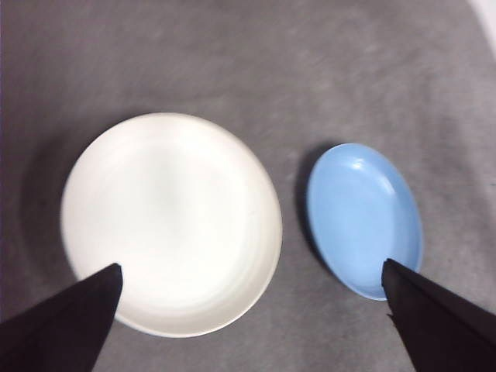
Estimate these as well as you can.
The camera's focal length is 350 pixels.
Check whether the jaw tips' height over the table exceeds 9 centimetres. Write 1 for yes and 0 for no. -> 1.
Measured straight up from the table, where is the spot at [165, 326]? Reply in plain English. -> Measured up from the table, the spot at [165, 326] is at 2 centimetres.
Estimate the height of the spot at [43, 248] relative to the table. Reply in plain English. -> The spot at [43, 248] is 0 centimetres above the table.
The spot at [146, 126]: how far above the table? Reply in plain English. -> Measured up from the table, the spot at [146, 126] is at 2 centimetres.
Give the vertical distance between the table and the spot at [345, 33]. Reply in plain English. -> The spot at [345, 33] is 0 centimetres above the table.
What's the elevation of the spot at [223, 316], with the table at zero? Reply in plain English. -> The spot at [223, 316] is 2 centimetres above the table.
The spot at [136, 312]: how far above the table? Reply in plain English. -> Measured up from the table, the spot at [136, 312] is at 2 centimetres.
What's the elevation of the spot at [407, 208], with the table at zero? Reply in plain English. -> The spot at [407, 208] is 2 centimetres above the table.
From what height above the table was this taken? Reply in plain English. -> The lens's height over the table is 32 centimetres.
